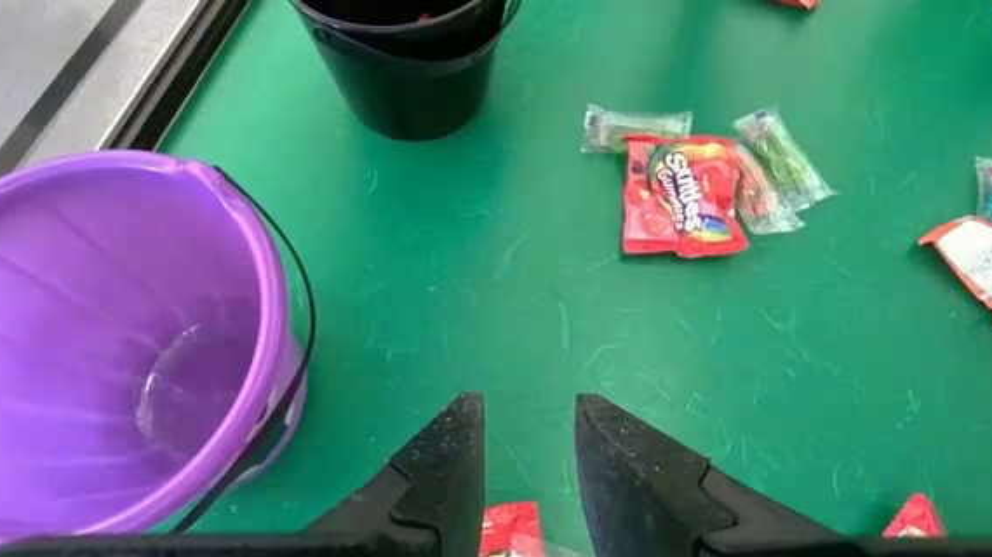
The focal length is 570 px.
How far must the arm move sideways so the gripper is aligned with the red candy packet at (681, 171)? 12.2 cm right.
How much does the wrist need to advance for the fingertips to be even with the red candy packet at (681, 171)? 28.6 cm.
